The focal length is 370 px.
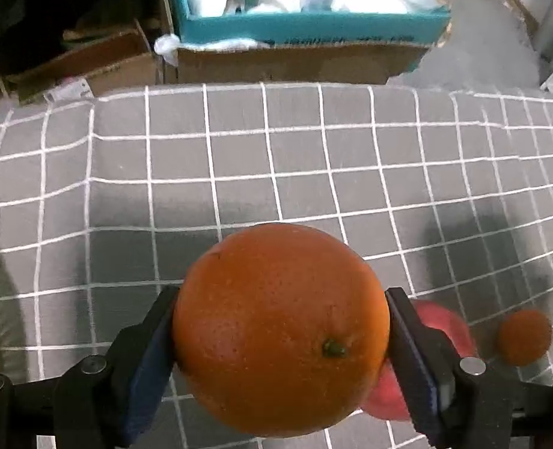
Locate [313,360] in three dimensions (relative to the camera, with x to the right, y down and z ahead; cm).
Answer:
(0.9, 3.2, 8.2)

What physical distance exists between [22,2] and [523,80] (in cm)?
134.6

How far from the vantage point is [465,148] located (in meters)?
0.281

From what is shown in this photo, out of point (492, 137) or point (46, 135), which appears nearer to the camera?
point (46, 135)

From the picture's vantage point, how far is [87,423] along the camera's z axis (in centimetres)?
5.6

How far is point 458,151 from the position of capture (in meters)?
0.279

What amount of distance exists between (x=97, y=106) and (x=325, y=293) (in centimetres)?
21.2

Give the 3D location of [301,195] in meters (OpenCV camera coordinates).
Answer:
(0.017, -0.019, 0.247)

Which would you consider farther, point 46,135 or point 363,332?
point 46,135

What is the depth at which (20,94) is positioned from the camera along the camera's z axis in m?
0.546

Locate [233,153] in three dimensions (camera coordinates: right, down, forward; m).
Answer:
(-0.029, -0.047, 0.242)

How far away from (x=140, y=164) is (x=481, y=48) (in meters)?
1.210

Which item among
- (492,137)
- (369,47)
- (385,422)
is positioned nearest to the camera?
(385,422)

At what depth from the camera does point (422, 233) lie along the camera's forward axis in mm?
258

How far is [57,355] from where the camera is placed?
6.73 inches

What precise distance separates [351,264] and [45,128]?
0.228 m

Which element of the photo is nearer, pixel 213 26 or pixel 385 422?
pixel 385 422

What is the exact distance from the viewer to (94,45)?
547 millimetres

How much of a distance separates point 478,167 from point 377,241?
12.5cm

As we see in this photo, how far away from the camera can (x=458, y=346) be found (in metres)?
0.166

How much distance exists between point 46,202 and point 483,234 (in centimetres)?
32.5

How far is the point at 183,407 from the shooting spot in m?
0.177

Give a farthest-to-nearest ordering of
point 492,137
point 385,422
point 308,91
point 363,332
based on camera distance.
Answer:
1. point 492,137
2. point 308,91
3. point 385,422
4. point 363,332
